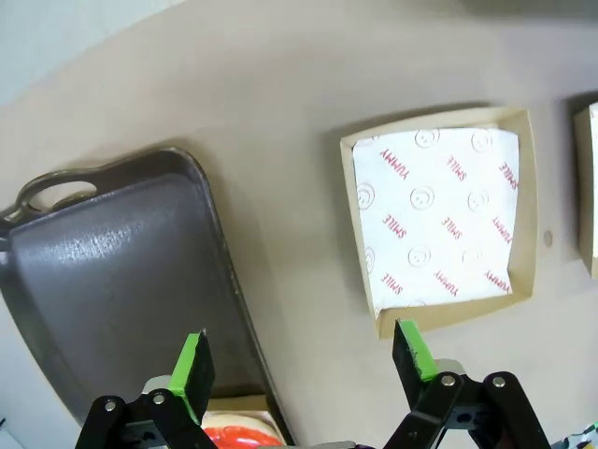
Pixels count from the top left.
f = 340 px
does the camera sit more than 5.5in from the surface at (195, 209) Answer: Yep
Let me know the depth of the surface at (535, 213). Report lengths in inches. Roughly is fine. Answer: 8in
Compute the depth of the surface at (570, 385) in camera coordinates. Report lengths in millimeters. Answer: 279mm
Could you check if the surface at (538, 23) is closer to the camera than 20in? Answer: Yep
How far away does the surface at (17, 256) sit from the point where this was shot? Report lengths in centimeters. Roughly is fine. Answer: 27cm
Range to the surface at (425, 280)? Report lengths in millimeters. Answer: 247mm
